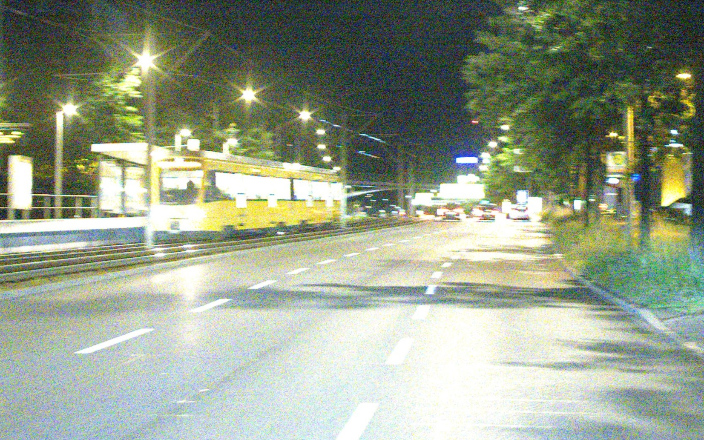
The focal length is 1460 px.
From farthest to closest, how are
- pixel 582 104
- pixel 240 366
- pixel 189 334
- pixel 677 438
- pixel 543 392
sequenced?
pixel 582 104 → pixel 189 334 → pixel 240 366 → pixel 543 392 → pixel 677 438

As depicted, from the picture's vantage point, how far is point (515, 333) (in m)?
18.9

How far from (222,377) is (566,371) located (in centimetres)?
344

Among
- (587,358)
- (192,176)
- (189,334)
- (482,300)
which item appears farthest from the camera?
(192,176)

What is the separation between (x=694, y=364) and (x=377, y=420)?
18.5 feet

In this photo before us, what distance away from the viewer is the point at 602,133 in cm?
6525

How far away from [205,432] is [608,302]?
16170mm

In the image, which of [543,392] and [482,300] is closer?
[543,392]

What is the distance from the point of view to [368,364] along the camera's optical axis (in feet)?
48.7

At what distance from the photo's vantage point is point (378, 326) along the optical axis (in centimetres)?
1917

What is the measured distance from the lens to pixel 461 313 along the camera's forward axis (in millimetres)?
22018

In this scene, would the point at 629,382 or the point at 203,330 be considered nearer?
the point at 629,382

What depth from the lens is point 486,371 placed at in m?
14.3

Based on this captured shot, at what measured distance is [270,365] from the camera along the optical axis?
564 inches

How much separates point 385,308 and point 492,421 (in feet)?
39.6

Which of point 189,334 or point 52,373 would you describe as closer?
point 52,373

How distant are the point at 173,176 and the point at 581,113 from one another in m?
16.7

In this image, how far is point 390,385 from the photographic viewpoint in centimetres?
1300

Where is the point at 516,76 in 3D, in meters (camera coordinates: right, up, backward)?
(5.91, 5.12, -52.44)

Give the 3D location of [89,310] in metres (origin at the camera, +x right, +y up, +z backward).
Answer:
(-3.65, -1.25, -20.28)

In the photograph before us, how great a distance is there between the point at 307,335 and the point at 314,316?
314 centimetres

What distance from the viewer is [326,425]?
10.5 m

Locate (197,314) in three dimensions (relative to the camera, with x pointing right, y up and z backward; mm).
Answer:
(-2148, -1306, -20306)
